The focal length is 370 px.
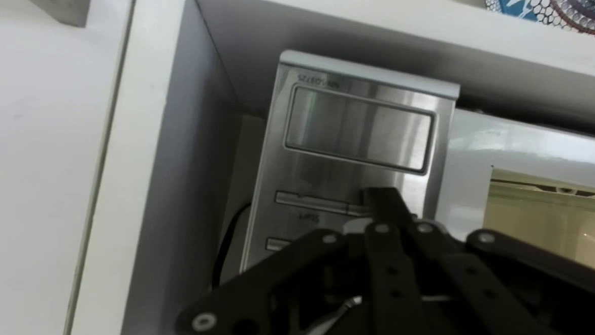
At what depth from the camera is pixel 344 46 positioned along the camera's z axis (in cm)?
18.6

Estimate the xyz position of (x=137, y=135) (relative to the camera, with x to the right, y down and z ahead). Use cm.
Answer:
(-6.5, -1.3, 15.5)

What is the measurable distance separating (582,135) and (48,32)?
278mm

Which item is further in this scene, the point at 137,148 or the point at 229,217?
the point at 229,217

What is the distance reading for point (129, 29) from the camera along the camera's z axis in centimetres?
15.6

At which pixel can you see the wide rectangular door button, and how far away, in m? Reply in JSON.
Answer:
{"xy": [359, 128], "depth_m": 0.170}

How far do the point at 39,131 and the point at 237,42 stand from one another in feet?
0.360

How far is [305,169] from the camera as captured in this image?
17.0cm

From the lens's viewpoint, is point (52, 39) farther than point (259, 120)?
No

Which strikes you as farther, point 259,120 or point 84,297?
point 259,120

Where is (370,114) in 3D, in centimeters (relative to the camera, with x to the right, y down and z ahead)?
(3.3, -2.4, 17.0)

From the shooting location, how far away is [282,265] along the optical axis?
10.5 centimetres

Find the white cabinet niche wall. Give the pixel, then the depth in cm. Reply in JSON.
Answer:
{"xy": [186, 186], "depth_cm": 23.4}

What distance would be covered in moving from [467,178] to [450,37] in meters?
0.084

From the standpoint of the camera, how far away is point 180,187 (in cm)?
22.0

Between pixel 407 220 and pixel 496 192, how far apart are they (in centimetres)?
18.4

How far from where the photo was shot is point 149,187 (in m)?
0.157

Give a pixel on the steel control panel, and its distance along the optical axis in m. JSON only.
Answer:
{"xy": [338, 180], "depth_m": 0.171}

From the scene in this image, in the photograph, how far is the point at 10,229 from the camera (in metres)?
0.151

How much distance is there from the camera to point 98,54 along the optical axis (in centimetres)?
15.2
